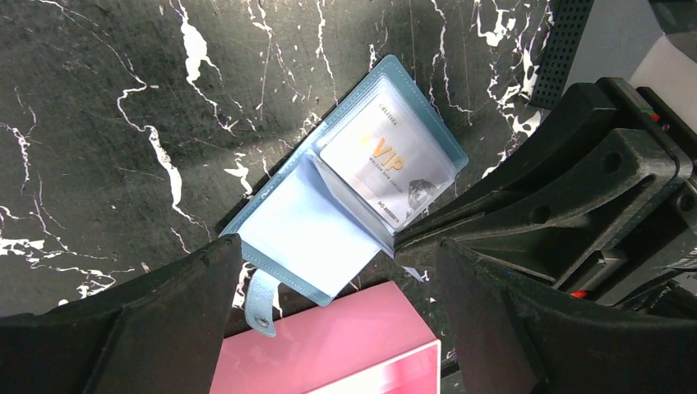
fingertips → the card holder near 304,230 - 10 centimetres
